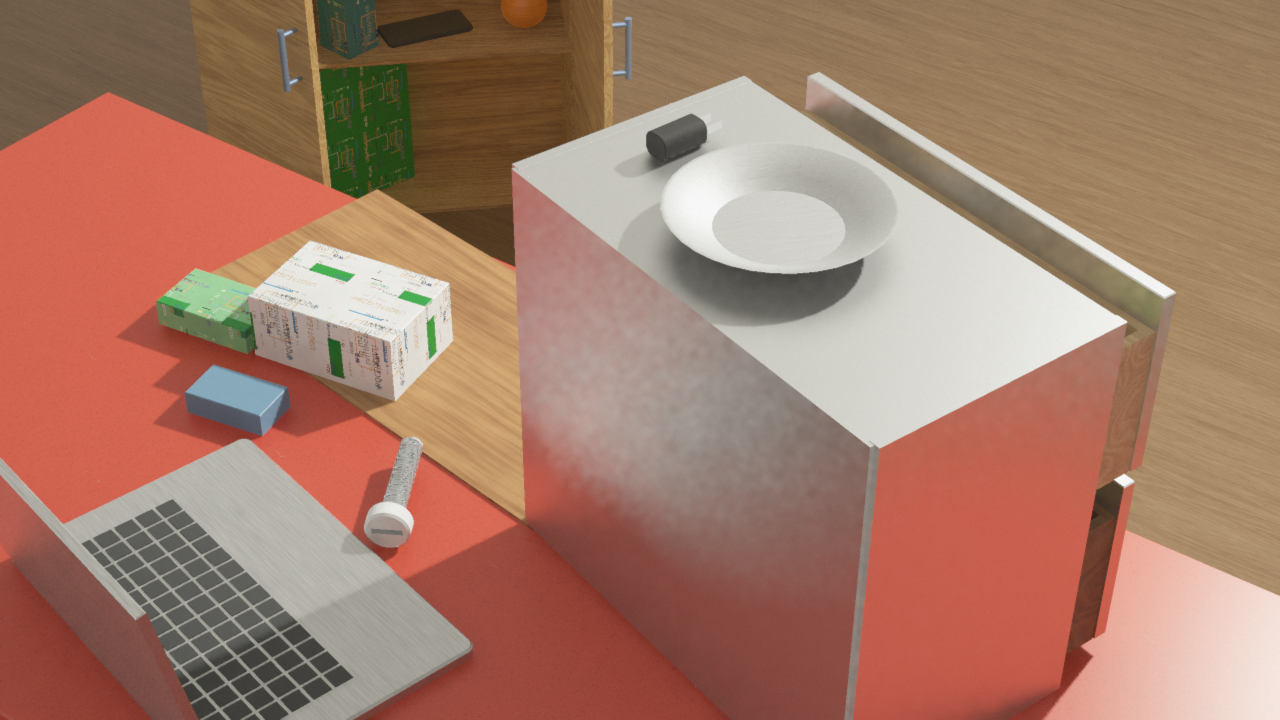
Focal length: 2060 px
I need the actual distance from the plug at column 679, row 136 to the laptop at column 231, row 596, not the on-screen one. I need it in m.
0.51
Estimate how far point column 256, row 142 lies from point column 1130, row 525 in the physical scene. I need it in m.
1.55
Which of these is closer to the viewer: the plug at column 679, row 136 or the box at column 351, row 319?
plug
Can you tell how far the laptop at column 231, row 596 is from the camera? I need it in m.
1.61
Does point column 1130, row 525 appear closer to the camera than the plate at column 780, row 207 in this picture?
no
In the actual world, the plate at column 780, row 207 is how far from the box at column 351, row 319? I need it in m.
0.51
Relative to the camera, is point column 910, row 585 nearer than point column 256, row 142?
yes
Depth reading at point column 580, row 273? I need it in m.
1.46
